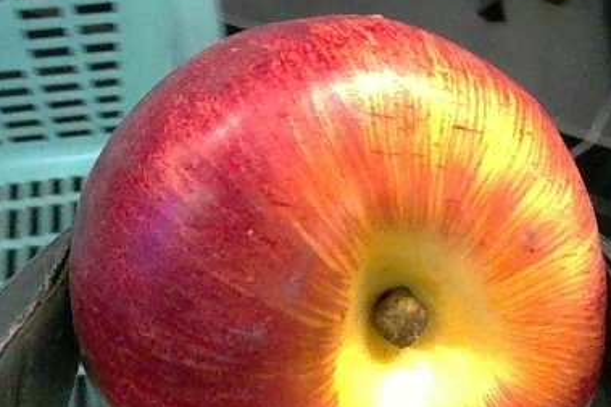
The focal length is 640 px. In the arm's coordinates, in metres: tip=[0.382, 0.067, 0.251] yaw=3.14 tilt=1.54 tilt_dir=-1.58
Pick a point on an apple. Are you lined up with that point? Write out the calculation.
Apple: at (297, 202)
Going straight down, the gripper lands at: (331, 255)
Gap right in the picture ≈ -0.010 m
Gap up in the picture ≈ -0.019 m, after correcting for the viewing angle (in raw pixels, the point is above the landing spot)
Picture right, in the arm's axes = (cos(yaw), sin(yaw)) = (cos(3.14), sin(3.14)) = (-1.000, 0.002)
Picture up, in the arm's axes = (-sin(yaw), cos(yaw)) = (-0.002, -1.000)
Move = gap right × picture right + gap up × picture up = -0.010 × (-1.000, 0.002) + (-0.019) × (-0.002, -1.000) = (0.010, 0.019) m
Target = tip + move = (0.382, 0.067) + (0.010, 0.019) = (0.392, 0.086) m
Distance to move = √(0.010² + 0.019²) = 0.021 m
Lined up (within 0.02 m)? 0.021 ≥ 0.02, so no
